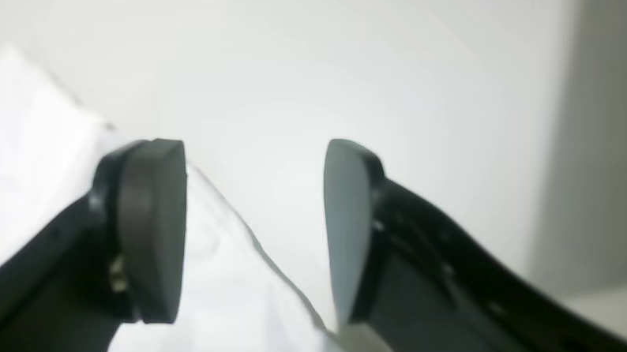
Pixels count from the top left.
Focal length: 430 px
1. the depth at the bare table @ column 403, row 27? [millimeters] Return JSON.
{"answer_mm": 269}
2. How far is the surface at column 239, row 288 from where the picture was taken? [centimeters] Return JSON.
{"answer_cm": 25}
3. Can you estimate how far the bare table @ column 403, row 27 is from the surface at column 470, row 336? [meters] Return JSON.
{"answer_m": 0.24}
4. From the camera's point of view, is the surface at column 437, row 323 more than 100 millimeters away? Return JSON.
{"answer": false}
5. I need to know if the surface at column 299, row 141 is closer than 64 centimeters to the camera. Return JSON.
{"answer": true}
